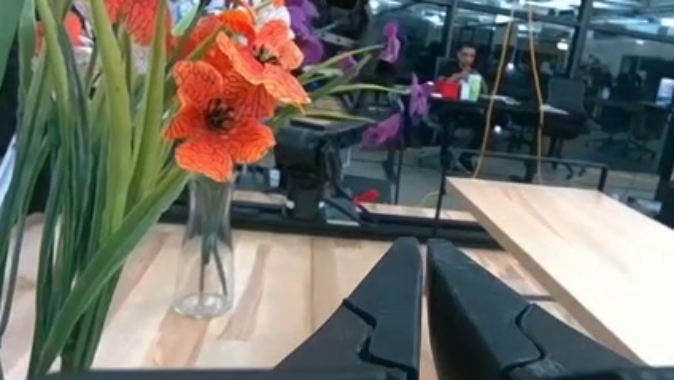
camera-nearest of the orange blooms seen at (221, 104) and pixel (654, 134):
the orange blooms seen at (221, 104)
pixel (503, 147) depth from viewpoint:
3.9 metres
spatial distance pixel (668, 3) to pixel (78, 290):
4.9 metres
